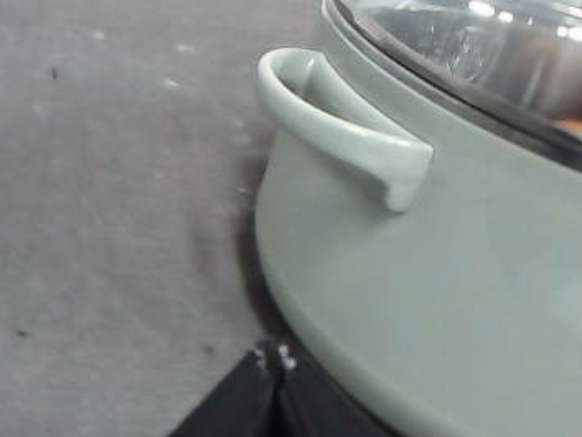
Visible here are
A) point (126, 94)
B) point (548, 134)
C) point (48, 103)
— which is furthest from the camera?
point (126, 94)

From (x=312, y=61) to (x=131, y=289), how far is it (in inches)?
5.11

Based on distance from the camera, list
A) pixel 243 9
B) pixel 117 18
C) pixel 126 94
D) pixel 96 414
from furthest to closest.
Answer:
pixel 243 9, pixel 117 18, pixel 126 94, pixel 96 414

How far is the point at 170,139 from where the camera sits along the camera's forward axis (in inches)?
17.89

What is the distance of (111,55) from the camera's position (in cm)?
54.0

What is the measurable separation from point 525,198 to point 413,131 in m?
0.041

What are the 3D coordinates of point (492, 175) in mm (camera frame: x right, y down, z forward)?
(59, -13, 222)

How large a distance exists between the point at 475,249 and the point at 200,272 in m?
0.156

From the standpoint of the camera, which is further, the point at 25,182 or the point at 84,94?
the point at 84,94

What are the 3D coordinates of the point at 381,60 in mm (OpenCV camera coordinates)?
(30, -52, 248)

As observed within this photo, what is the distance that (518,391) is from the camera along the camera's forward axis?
0.243 m

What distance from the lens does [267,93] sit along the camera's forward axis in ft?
0.783

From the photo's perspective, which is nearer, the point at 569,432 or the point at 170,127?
the point at 569,432

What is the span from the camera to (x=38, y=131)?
42.4 cm

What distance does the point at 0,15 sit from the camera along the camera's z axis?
1.823 feet

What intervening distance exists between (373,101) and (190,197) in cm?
17.7

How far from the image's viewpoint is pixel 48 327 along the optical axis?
0.297 m

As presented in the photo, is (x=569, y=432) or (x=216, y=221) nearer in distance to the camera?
(x=569, y=432)

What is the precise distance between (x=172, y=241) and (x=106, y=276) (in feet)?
0.144

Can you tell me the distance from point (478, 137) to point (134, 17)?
18.12 inches

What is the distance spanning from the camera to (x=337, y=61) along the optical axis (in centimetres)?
26.8

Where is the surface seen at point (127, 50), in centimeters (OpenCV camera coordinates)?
(-12.2, -12.6, 55.6)

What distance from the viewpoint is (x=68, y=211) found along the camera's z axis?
1.200ft
